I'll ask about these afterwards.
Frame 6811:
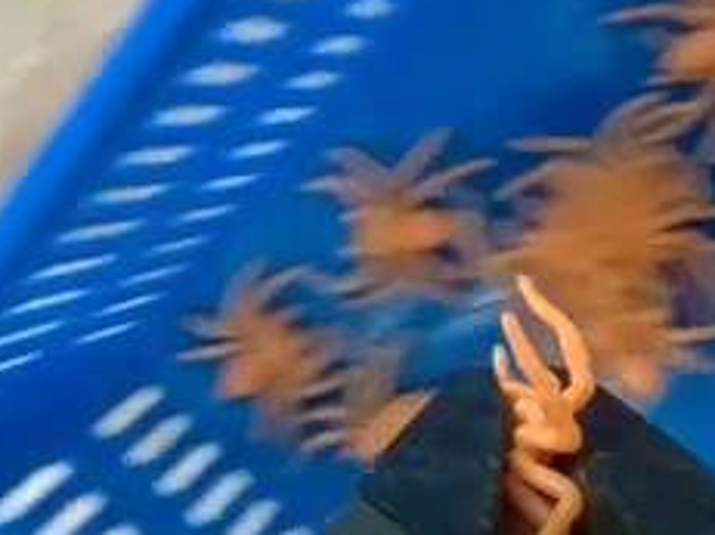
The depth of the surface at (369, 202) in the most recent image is 160 mm.
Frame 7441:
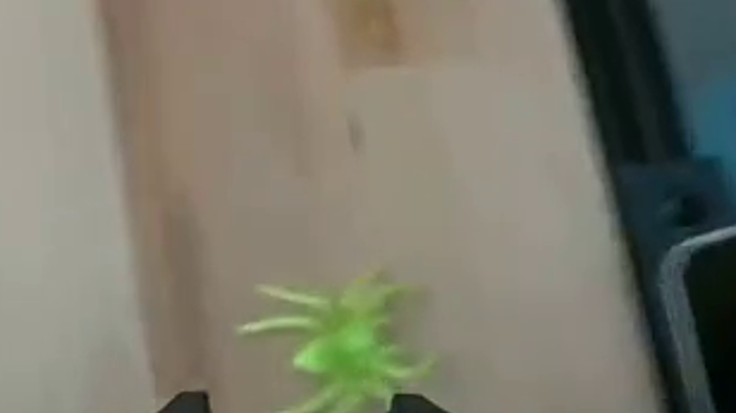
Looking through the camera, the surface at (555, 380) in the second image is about 150 mm away.
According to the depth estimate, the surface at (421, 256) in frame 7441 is 148 mm from the camera.
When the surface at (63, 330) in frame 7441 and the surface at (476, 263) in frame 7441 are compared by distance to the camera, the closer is the surface at (63, 330) in frame 7441.
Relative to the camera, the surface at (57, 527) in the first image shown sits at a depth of 151 mm.
